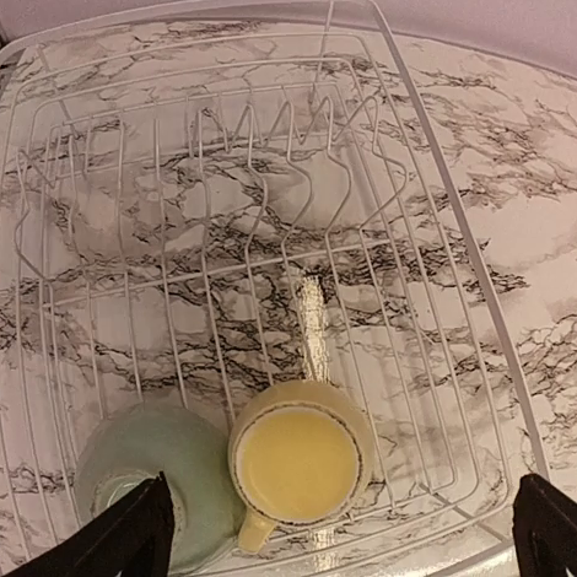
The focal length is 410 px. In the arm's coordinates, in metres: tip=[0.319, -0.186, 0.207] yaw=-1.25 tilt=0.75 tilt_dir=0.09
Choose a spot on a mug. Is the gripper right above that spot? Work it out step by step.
Mug: at (301, 441)
Where the gripper would land: (306, 469)
Error right in the image: about -0.002 m
Error up in the image: about 0.012 m
Image right, in the arm's axes = (cos(yaw), sin(yaw)) = (cos(-1.25), sin(-1.25)) = (0.315, -0.949)
Image up, in the arm's axes = (-sin(yaw), cos(yaw)) = (0.949, 0.315)
Move = error right * image right + error up * image up = -0.002 * (0.315, -0.949) + 0.012 * (0.949, 0.315) = (0.011, 0.006) m
Target = tip + move = (0.319, -0.186) + (0.011, 0.006) = (0.330, -0.180) m
Length of the move = sqrt(0.011^2 + 0.006^2) = 0.013 m
Lined up (within 0.02 m)? 0.013 < 0.02, so yes
